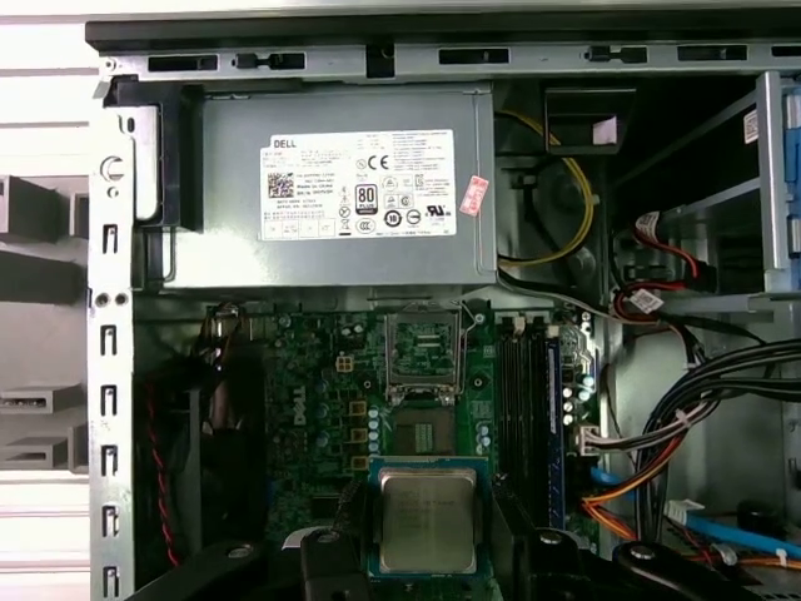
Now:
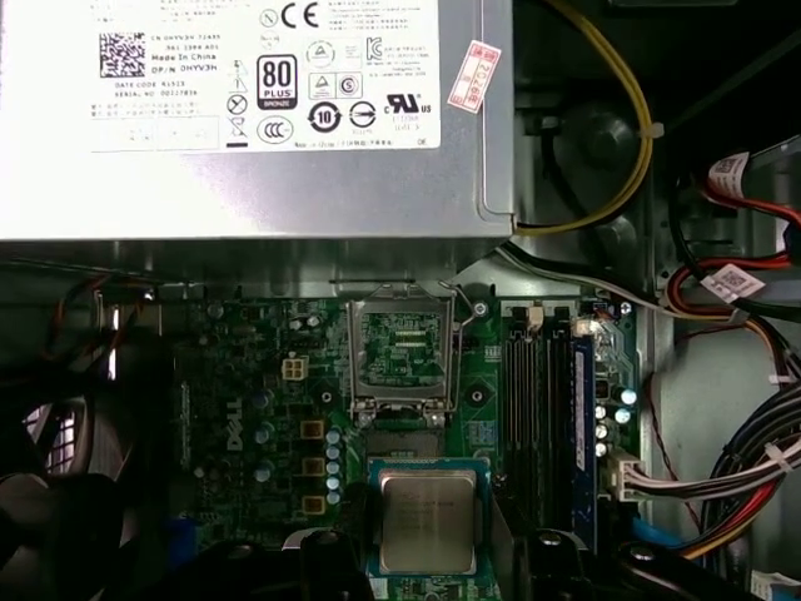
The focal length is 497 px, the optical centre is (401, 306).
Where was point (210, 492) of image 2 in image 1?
[283, 455]
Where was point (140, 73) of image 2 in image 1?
[291, 195]
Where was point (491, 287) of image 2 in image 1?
[487, 302]
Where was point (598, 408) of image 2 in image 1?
[566, 390]
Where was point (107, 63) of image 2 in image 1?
[272, 189]
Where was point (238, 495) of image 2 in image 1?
[303, 457]
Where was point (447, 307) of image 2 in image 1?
[456, 318]
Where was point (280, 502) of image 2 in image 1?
[334, 463]
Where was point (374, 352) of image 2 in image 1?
[402, 351]
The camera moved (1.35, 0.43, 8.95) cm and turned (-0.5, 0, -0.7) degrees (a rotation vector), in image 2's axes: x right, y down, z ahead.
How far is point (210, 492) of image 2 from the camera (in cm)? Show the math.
In image 1: (283, 455)
Lens distortion: small
With the camera's turn undone = (283, 455) rotated by (0.5, 0, 0.7) degrees = (282, 449)
Parallax in x = 282 − 210 = 72 px
Pixels from centre = 282 − 401 = -119 px
Depth = (focal length × move right − pixels from centre × move ahead) ÷ parallax = (497 × 1.35 − (-119) × 8.95) ÷ 72 = (670.95 − (-1065.05)) ÷ 72 = 1736 ÷ 72 = 24.1 cm
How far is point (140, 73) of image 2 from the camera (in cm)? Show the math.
In image 1: (291, 195)
Lens distortion: small
With the camera's turn undone = (291, 195) rotated by (0.5, 0, 0.7) degrees = (292, 189)
Parallax in x = 292 − 140 = 152 px
Pixels from centre = 292 − 401 = -109 px
Depth = (focal length × move right − pixels from centre × move ahead) ÷ parallax = (497 × 1.35 − (-109) × 8.95) ÷ 152 = (670.95 − (-975.55)) ÷ 152 = 1646.5 ÷ 152 = 10.8 cm
